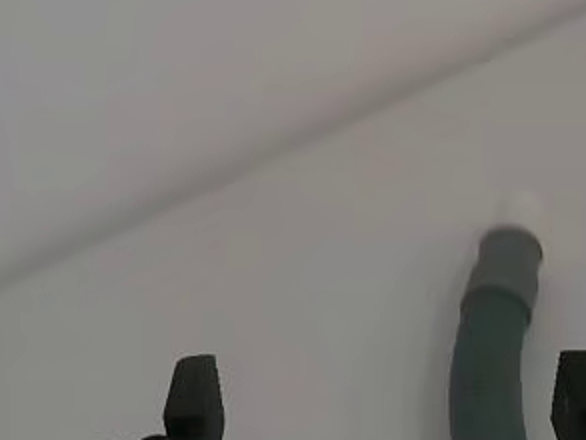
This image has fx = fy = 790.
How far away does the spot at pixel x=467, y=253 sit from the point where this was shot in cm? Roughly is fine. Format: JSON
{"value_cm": 31}

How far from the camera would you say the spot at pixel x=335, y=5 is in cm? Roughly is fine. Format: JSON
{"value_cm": 38}

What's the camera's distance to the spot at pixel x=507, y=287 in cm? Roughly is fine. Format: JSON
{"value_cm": 27}

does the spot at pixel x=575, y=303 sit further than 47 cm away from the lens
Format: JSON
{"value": false}

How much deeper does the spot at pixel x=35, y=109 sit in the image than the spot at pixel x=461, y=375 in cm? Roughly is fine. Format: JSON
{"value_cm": 7}

